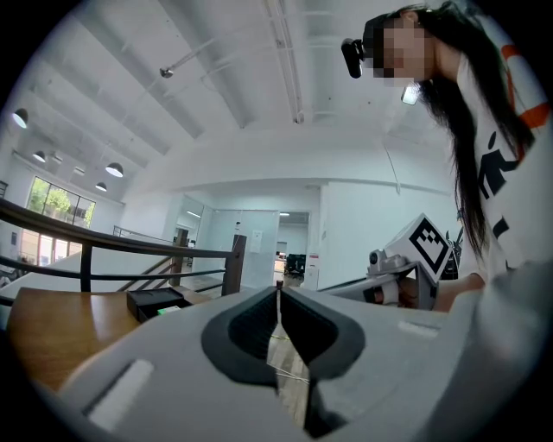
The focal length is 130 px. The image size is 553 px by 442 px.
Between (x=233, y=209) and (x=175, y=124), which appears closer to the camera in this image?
(x=175, y=124)

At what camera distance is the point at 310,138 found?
6.329 ft

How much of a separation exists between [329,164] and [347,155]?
0.340 m

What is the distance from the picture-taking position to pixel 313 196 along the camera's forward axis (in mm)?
3567

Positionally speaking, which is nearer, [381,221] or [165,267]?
[381,221]

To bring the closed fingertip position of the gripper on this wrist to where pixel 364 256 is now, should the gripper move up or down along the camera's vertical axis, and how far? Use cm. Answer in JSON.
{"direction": "down", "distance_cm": 38.3}

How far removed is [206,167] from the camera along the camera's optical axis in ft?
7.578

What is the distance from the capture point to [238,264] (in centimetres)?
174.8

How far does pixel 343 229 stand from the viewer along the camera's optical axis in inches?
60.57

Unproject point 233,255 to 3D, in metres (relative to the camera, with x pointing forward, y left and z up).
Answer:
(1.673, 0.607, -0.470)

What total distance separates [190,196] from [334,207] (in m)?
3.726

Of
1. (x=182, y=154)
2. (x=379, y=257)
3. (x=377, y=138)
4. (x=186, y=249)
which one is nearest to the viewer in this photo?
(x=379, y=257)

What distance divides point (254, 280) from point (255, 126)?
3779mm

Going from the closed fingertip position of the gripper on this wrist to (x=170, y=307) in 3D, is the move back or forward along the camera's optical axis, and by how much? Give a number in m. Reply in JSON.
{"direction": "forward", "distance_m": 0.313}

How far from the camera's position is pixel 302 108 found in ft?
5.668

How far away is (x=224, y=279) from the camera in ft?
4.876

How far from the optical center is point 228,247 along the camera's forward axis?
12.178 ft

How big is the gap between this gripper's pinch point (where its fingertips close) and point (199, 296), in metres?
0.911

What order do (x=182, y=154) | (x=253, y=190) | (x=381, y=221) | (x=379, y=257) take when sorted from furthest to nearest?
1. (x=253, y=190)
2. (x=182, y=154)
3. (x=381, y=221)
4. (x=379, y=257)

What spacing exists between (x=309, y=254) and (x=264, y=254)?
128.8cm

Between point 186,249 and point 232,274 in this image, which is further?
point 232,274

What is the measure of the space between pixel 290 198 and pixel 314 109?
2.284 metres

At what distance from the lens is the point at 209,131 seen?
2.556m

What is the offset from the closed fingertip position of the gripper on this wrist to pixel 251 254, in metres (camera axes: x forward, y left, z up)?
(3.477, 0.796, -0.886)

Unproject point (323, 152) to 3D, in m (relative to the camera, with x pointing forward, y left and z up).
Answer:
(1.806, -0.684, 1.057)

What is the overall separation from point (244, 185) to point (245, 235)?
6.265 feet

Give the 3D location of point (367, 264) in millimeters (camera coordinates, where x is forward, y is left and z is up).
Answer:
(1365, -1077, -529)
